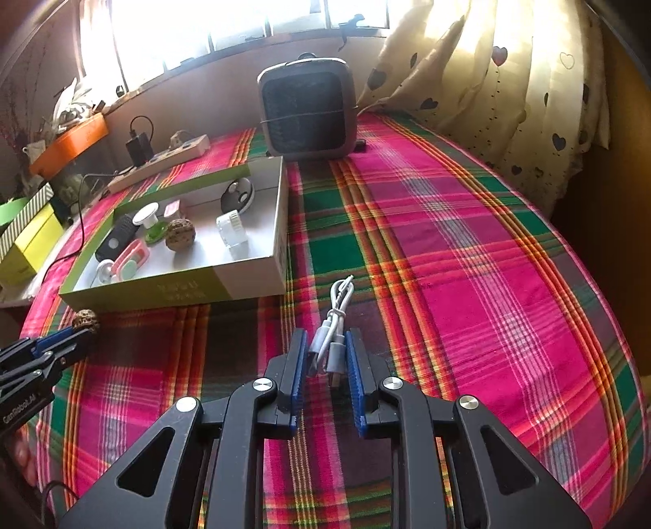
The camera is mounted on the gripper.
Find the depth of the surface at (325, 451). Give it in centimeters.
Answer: Its depth is about 9.8 centimeters.
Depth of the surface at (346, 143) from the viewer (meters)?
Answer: 0.269 meters, roughly.
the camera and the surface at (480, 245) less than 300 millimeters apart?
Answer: Yes.
